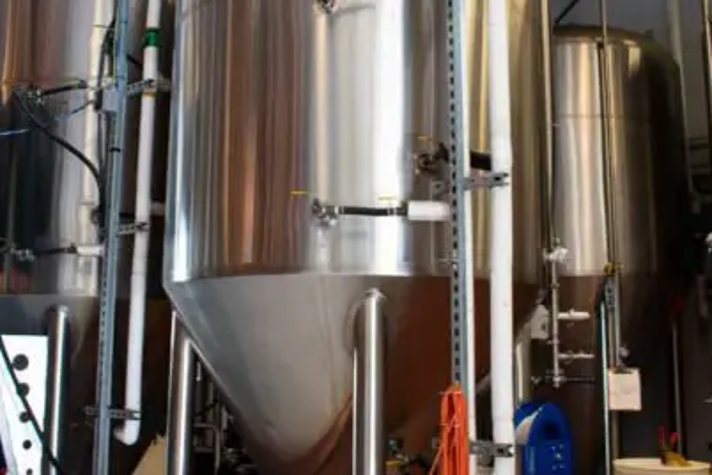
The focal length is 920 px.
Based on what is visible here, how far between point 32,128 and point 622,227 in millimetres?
3073

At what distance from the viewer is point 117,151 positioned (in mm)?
3148

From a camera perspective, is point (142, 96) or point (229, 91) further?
point (142, 96)

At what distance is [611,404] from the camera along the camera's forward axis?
417 centimetres

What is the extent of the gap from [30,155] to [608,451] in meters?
3.06

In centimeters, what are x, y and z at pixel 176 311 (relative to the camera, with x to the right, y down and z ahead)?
(-56, 23, 287)

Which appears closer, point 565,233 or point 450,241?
point 450,241

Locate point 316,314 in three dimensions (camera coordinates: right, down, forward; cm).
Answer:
(-11, 20, 245)

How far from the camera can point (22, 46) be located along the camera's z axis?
3.82 meters

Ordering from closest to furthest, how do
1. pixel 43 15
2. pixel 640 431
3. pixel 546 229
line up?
pixel 546 229
pixel 43 15
pixel 640 431

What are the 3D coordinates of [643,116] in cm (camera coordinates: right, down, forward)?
(163, -69, 523)

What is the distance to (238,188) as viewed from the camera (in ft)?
8.51

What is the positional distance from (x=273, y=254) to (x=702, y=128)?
443 cm

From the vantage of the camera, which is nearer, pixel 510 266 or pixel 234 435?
pixel 510 266

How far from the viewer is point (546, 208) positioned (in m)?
3.00

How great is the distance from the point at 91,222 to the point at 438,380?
1.74 m

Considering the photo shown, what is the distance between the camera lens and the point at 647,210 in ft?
16.8

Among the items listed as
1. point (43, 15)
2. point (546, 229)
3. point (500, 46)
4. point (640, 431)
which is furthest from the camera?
point (640, 431)

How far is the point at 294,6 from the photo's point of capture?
255 cm

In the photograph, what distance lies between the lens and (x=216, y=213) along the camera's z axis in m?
2.64

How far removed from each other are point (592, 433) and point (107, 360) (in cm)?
287

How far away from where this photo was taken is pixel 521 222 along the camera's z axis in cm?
274

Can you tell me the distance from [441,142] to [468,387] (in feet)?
2.20
